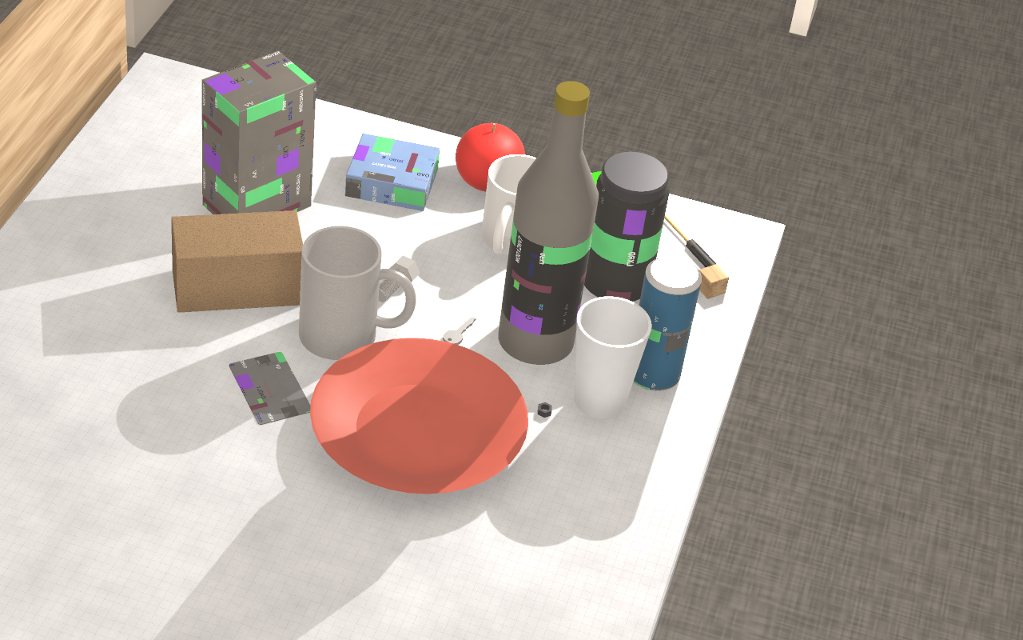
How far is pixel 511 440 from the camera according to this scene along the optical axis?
1826 millimetres

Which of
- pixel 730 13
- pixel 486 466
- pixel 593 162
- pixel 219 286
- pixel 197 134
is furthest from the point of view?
pixel 730 13

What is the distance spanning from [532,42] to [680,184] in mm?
433

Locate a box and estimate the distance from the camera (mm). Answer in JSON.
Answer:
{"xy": [236, 261], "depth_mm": 1904}

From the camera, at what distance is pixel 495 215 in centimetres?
202.4

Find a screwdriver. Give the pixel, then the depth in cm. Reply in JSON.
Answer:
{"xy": [694, 247], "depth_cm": 207.1}

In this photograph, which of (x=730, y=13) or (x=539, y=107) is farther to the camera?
(x=730, y=13)

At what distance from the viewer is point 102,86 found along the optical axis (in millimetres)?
2227

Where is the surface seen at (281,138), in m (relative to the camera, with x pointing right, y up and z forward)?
(-0.230, 0.181, 1.981)

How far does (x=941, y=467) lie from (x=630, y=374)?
1047 mm

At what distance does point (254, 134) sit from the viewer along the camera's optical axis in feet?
6.397

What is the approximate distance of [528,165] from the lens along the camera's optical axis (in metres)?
2.049

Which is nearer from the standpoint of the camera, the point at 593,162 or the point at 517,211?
the point at 517,211

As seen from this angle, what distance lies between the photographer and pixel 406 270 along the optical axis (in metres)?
1.981

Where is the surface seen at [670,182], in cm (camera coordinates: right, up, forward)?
(25.6, 22.1, 317.6)

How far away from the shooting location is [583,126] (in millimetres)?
1775

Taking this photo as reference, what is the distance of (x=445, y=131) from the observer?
3214 millimetres

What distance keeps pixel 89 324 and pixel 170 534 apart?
0.922 ft

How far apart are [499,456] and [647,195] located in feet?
0.990
